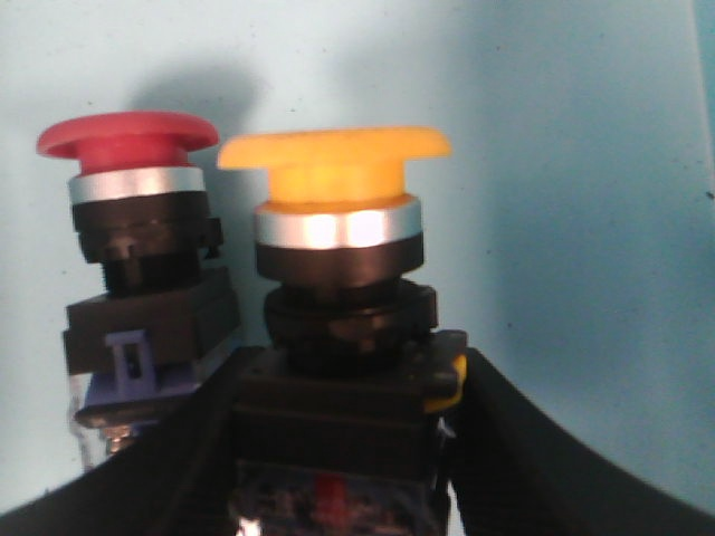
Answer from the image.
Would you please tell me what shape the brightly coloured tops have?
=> Wide and mushroom-like
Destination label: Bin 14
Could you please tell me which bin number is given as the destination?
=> The destination is bin 14.
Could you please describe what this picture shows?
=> Two push buttons with dark bodies, one red-topped and one yellow-orange-topped, are seen against a pale bluish surface, with dark gripper fingers at the bottom edge.
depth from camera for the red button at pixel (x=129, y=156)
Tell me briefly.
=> Somewhere near 12.1cm.
